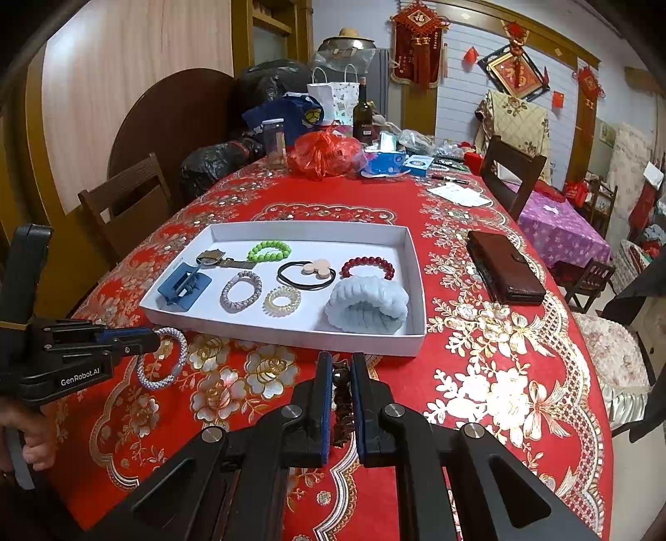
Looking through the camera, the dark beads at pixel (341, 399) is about 115 millimeters away.
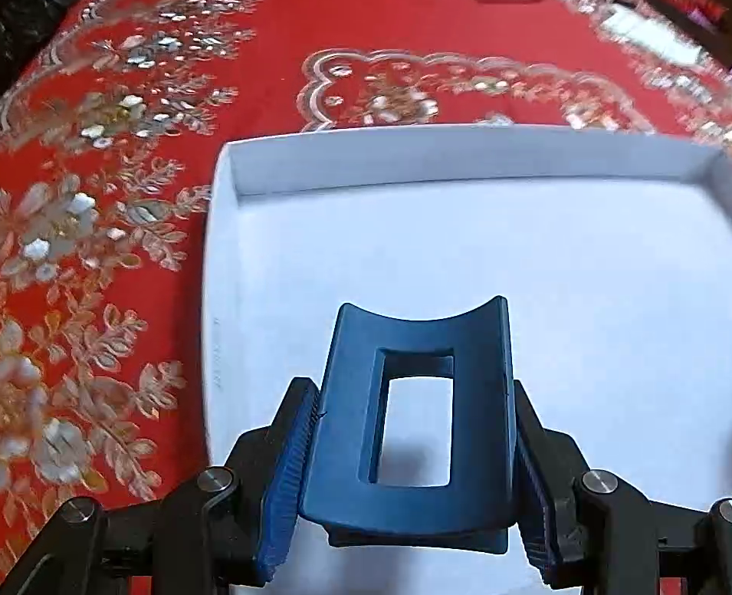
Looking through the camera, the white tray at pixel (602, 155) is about 252 millimeters away.
